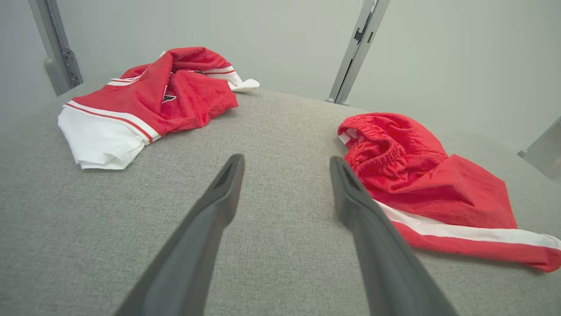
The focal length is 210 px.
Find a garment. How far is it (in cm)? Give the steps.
Pixel: (170, 93)
Edges: (70, 148), (231, 64)
Size in the image = √((231 − 70)² + (148 − 64)²) = 182 px
Real size ≈ 28.1 cm
Distance from the camera = focal length × real size ÷ size in the image = 210 × 28.1 ÷ 182 = 32.4 cm
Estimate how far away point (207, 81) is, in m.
0.331
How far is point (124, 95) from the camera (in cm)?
29.7
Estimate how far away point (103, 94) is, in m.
0.314
